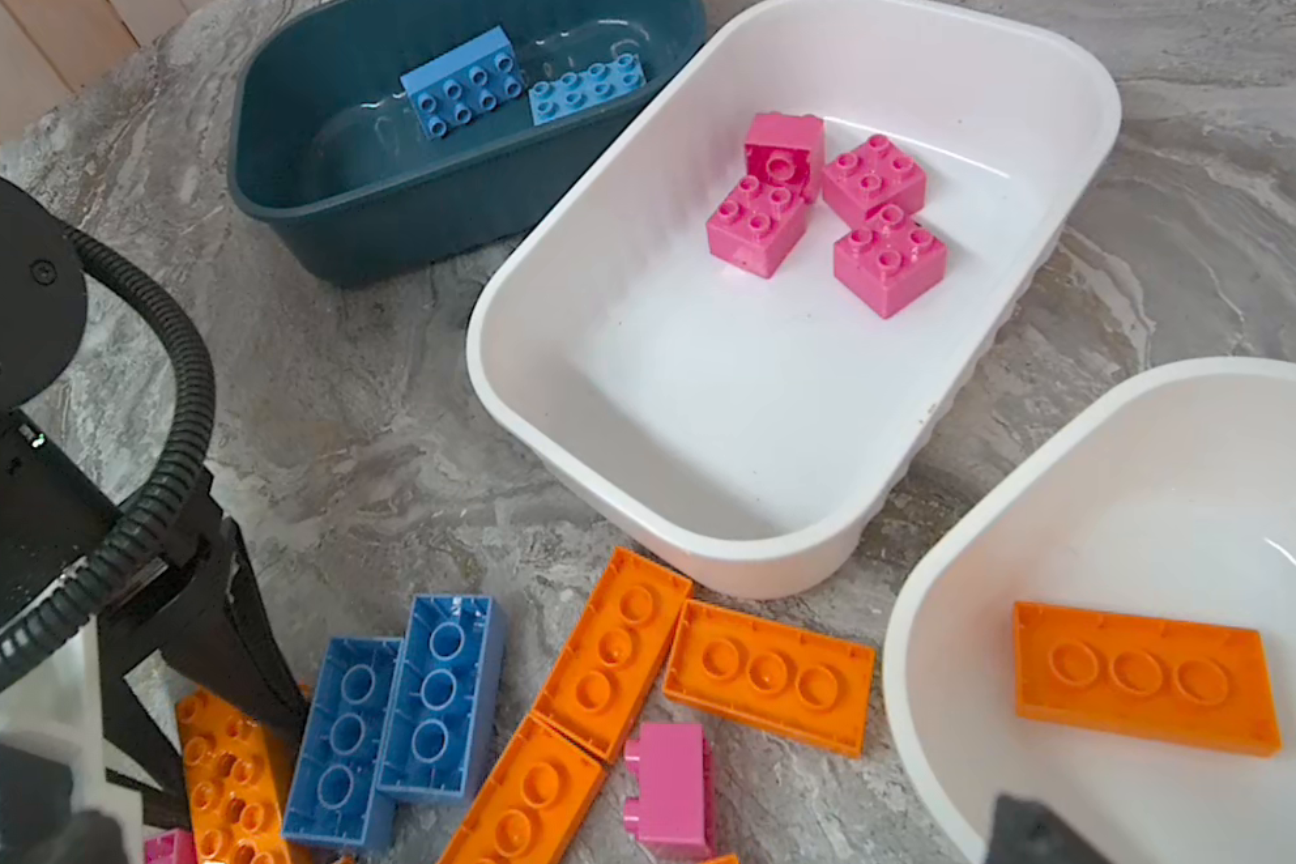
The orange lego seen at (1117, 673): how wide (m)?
Approximately 0.034 meters
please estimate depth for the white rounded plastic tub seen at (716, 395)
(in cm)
Approximately 36.5 centimeters
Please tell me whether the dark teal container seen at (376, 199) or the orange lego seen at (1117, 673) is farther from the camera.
The dark teal container
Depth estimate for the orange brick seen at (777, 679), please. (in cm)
Approximately 29.1 centimeters
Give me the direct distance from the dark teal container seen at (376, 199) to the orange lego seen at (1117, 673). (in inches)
Approximately 12.9 inches
